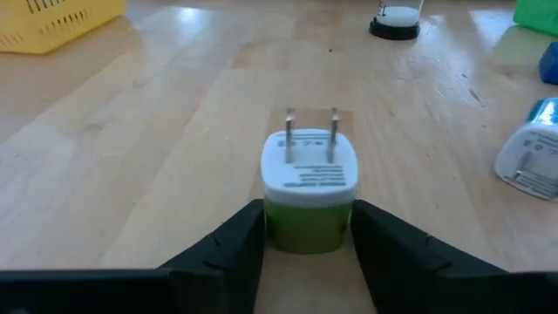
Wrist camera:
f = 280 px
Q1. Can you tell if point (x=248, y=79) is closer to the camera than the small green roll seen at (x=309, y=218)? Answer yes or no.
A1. No.

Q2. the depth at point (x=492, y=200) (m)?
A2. 0.118 meters.

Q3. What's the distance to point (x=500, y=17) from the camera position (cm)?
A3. 29.7 centimeters.

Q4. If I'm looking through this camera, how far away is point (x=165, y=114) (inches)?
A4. 6.7 inches.

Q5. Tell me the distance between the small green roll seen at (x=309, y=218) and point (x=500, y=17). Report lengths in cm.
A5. 35.0 centimeters.

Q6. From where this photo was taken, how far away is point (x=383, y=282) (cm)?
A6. 8.0 centimeters.

